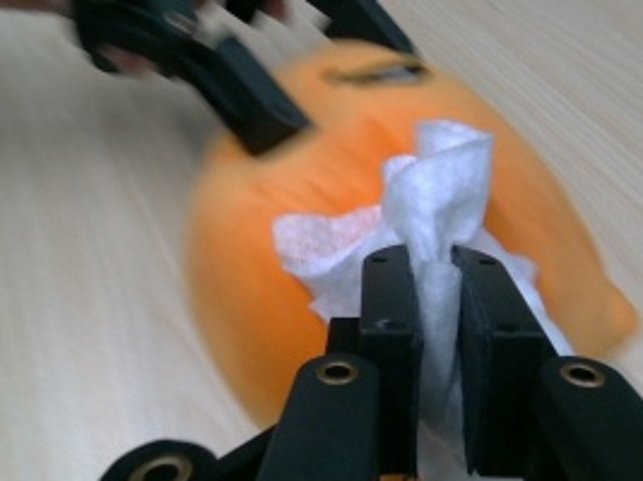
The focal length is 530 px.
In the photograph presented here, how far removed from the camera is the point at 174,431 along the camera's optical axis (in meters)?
0.186

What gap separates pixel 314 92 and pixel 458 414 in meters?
0.108

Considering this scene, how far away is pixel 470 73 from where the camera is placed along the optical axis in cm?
30.9

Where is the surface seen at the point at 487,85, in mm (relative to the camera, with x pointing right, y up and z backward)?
(98, 92, -301)

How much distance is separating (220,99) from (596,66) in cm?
26.2

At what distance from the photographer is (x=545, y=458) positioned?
6.2 centimetres

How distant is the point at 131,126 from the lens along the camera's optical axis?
29.1 cm

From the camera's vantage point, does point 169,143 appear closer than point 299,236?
No

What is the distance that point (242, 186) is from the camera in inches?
5.67

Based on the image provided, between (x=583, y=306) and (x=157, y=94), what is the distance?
0.847 feet

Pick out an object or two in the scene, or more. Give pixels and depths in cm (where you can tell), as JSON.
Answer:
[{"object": "toy", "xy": [242, 280], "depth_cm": 11.5}, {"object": "wipe", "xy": [444, 188]}]

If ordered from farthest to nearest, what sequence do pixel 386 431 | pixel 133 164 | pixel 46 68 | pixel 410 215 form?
pixel 46 68, pixel 133 164, pixel 410 215, pixel 386 431

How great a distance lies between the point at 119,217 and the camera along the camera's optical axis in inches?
9.84

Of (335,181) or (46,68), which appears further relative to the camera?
(46,68)

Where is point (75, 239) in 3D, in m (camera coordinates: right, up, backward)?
(-0.108, 0.000, -0.243)

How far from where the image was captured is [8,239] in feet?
0.804

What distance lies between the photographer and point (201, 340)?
0.208 m

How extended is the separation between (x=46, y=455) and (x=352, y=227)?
14.0cm
